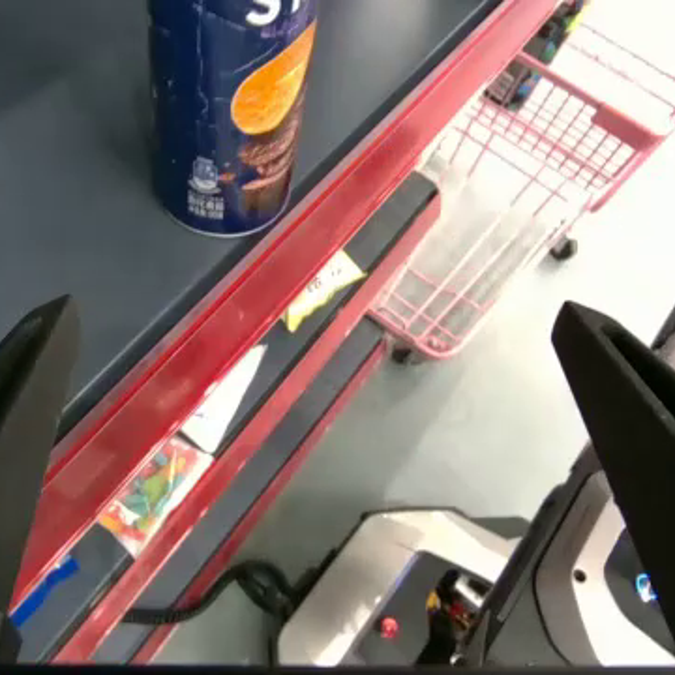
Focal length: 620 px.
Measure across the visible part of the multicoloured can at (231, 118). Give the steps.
Real size: about 5.7 cm
Opposite edges: (156, 118), (300, 118)
Apparent size = 300 - 156 = 144 px
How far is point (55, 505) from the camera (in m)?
0.24
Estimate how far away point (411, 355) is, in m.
1.35
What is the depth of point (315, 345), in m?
0.76
